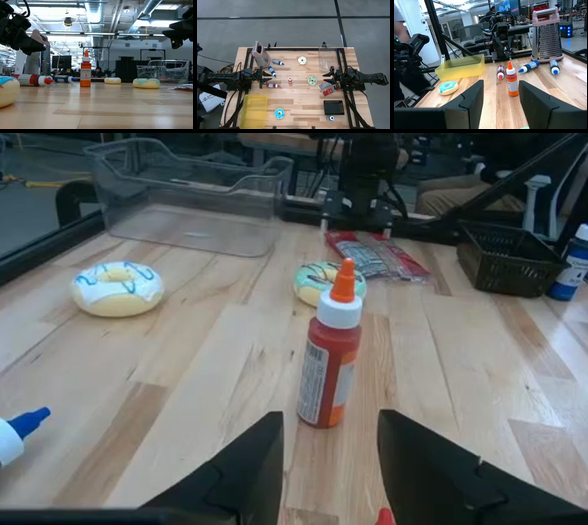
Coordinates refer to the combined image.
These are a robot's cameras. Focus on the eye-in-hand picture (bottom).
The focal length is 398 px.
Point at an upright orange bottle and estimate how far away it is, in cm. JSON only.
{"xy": [331, 359], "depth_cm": 25.1}
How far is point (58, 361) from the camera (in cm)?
31.7
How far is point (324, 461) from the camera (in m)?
0.263
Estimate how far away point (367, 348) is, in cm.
38.4
